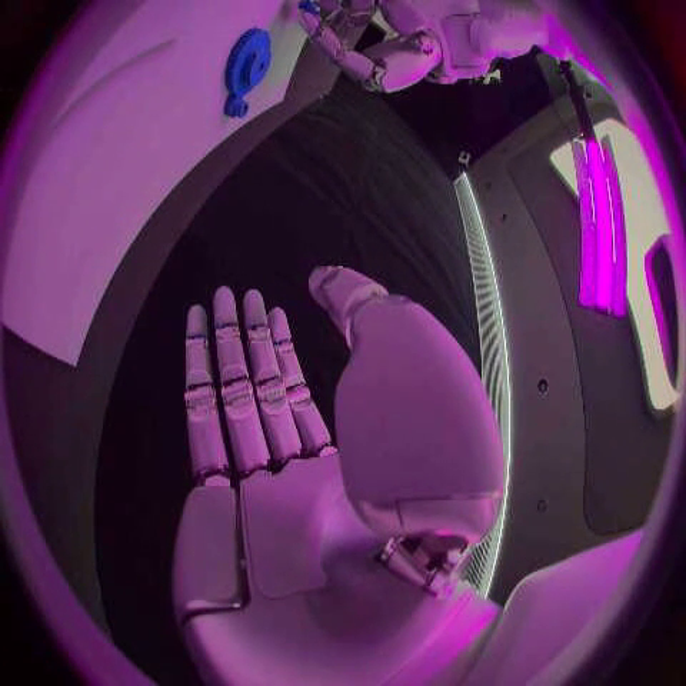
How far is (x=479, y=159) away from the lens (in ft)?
5.521

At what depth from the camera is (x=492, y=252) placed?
61.65 inches

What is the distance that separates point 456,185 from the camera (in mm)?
2022

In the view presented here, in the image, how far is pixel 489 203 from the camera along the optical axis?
5.233ft

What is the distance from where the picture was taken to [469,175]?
1843 millimetres
